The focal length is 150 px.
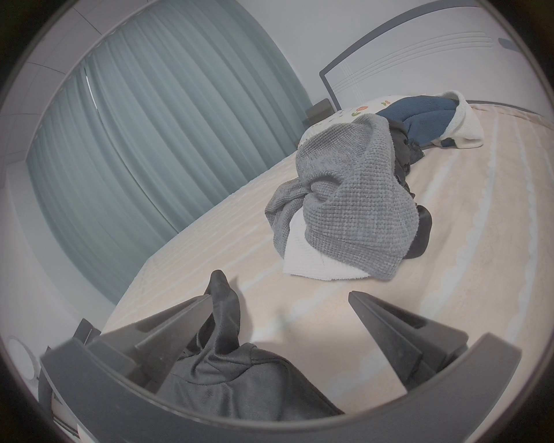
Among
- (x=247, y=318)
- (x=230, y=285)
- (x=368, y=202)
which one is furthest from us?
(x=230, y=285)

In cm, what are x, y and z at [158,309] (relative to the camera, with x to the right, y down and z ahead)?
(-29.2, 21.6, 27.6)

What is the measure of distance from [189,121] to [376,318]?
1.49 meters

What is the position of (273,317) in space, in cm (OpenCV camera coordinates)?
(-0.3, 9.9, 13.8)

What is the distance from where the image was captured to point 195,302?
7.4 centimetres

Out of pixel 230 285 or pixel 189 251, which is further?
pixel 189 251

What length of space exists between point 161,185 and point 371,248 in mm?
1492

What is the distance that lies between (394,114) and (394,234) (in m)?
0.27

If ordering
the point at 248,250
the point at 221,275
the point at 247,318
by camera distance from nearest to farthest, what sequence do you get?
the point at 247,318 → the point at 221,275 → the point at 248,250

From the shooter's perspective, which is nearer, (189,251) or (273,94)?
(189,251)

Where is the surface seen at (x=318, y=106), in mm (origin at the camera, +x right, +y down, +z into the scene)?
(381, -1044, 1120)

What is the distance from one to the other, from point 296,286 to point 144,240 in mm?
1678

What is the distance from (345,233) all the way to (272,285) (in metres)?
0.12

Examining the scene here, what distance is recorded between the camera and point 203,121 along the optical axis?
1014 millimetres

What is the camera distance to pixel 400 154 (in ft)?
0.56

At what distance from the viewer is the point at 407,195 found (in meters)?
0.10

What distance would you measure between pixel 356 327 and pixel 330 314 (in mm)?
26

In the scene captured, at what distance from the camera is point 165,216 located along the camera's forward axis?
116.2 centimetres

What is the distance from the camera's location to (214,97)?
38.04 inches

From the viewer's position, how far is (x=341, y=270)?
4.67 inches

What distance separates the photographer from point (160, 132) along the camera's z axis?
3.080 ft

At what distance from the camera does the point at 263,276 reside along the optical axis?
0.646 ft

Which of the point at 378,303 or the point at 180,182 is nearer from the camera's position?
the point at 378,303
